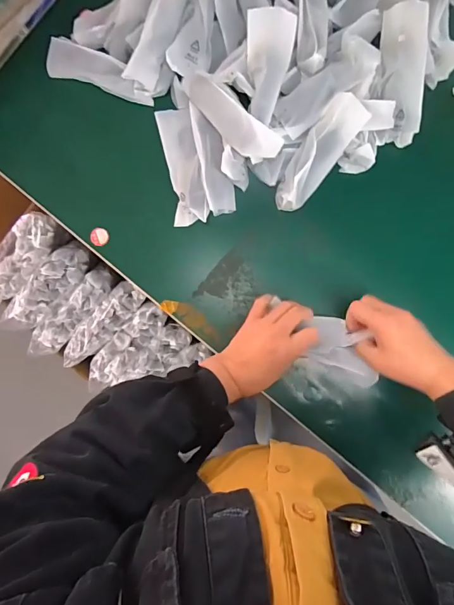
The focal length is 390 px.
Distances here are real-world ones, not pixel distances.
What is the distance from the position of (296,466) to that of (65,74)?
0.572 m

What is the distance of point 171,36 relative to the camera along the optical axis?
489 millimetres

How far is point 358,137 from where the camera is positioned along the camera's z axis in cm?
49.8

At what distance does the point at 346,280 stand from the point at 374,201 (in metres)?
0.140

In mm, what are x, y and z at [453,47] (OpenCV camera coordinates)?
(278, -312, 479)

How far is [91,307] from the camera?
0.826 meters

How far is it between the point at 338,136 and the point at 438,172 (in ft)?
0.691

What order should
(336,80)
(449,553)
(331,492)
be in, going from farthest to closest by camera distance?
1. (336,80)
2. (331,492)
3. (449,553)

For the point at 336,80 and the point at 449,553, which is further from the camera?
the point at 336,80

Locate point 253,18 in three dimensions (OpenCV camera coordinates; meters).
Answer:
(0.031, -0.337, 0.463)

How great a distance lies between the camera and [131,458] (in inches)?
13.44

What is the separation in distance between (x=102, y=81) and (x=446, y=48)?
43.5cm

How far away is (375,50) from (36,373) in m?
1.274

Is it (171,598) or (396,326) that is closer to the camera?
(171,598)

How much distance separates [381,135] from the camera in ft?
1.646

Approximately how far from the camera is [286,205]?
49.4 centimetres

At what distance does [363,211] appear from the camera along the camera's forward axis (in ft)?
2.122

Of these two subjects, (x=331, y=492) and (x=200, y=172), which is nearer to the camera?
(x=331, y=492)

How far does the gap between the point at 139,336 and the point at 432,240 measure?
57.4 cm

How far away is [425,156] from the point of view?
58.1 cm

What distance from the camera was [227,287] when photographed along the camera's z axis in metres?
0.521

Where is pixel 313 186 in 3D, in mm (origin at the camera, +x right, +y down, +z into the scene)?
(111, -149, 501)

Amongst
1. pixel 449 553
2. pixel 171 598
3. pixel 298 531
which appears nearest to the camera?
pixel 171 598
